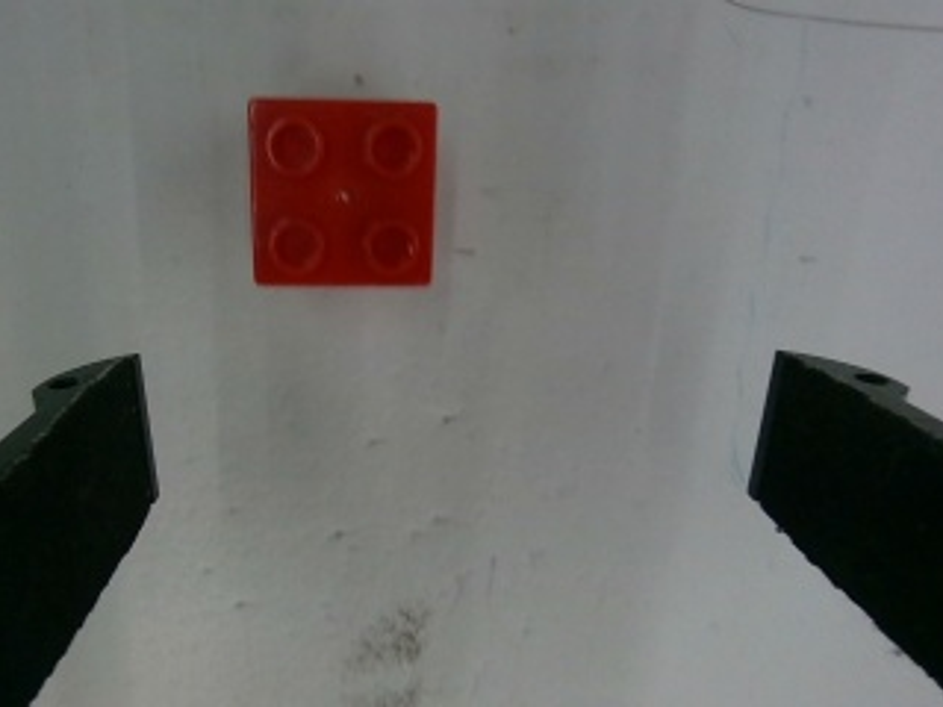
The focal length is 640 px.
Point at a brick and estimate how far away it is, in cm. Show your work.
Position in the image: (346, 190)
Edge pixels: (251, 191), (434, 191)
Span in pixels = 434 − 251 = 183 px
Physical span ≈ 3.6 cm
Distance from the camera = focal length × physical span ÷ span in pixels = 640 × 3.6 ÷ 183 = 12.6 cm
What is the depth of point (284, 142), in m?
0.123
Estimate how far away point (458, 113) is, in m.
0.141
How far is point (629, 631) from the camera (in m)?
0.180
